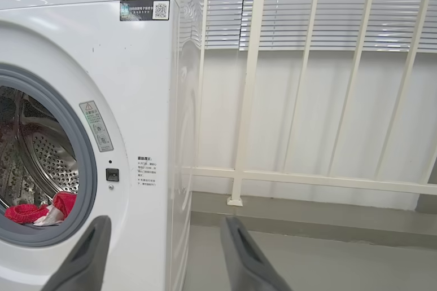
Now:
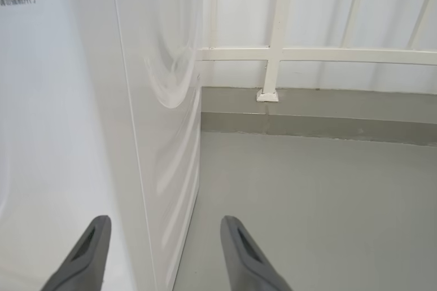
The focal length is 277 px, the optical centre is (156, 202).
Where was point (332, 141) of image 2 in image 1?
[283, 236]
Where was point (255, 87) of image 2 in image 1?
[225, 193]
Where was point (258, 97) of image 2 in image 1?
[228, 202]
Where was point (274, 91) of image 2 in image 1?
[239, 198]
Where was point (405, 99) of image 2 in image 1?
[333, 208]
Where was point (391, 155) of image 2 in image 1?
[325, 248]
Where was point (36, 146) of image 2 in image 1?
[135, 230]
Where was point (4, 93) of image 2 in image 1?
[130, 209]
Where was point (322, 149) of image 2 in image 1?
[276, 242]
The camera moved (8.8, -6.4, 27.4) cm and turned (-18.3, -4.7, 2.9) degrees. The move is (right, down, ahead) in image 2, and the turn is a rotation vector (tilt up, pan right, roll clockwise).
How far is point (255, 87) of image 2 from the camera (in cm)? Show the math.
Same point in image 1: (225, 193)
Lens distortion: small
Without the rotation = (225, 193) rotated by (18.3, 4.7, -2.9) degrees = (253, 94)
Disparity in y = 94 − 87 = 7 px, too small to triangulate
Depth ≈ 112.3 cm
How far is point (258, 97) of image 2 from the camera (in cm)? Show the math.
Same point in image 1: (228, 202)
Lens distortion: small
Without the rotation = (228, 202) rotated by (18.3, 4.7, -2.9) degrees = (255, 104)
Disparity in y = 104 − 97 = 7 px, too small to triangulate
Depth ≈ 104.0 cm
